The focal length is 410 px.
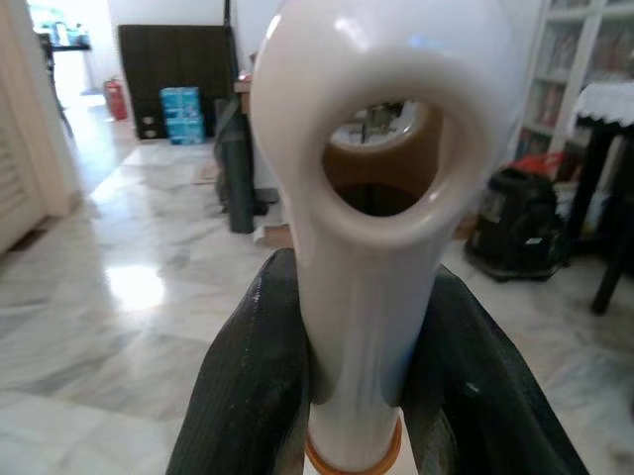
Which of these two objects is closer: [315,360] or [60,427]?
[315,360]

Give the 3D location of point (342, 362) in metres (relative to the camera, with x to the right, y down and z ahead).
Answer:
(0.003, 0.021, 0.066)

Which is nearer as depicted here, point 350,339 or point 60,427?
point 350,339

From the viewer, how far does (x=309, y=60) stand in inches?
2.56

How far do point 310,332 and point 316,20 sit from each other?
0.164 feet

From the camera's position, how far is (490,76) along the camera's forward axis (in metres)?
0.066

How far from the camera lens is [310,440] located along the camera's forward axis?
0.084m

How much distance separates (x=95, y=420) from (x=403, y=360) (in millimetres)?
1151

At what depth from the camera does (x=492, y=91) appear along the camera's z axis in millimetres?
67

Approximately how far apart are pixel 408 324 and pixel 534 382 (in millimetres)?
25

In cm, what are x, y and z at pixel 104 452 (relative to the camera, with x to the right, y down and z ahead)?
(-49.4, 49.3, 91.1)

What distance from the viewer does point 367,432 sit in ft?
0.275

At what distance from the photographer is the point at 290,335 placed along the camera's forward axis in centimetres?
6.4

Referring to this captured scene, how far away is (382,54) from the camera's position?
6.1 cm

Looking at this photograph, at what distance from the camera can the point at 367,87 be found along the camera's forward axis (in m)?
0.065

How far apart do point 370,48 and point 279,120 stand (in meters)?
0.021

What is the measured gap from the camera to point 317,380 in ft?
0.234

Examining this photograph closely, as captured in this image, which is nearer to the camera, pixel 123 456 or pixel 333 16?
pixel 333 16

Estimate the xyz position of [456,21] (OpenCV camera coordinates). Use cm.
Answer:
(2.0, -3.3, 6.1)

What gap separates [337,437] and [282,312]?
0.036 metres

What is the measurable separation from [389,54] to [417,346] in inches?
1.93
